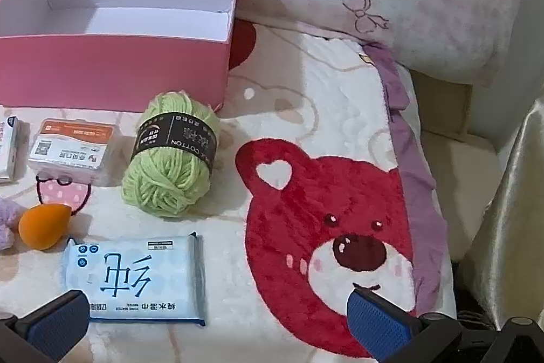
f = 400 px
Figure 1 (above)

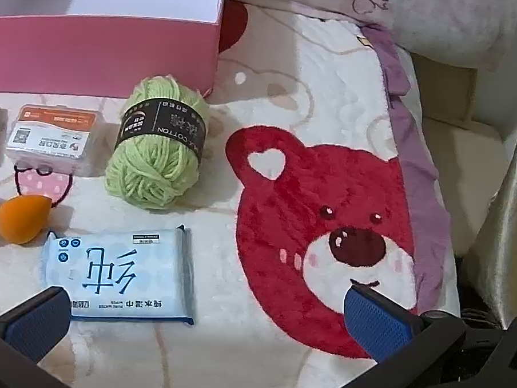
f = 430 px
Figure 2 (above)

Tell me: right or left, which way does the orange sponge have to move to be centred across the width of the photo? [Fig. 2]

Right

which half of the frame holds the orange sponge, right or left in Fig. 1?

Left

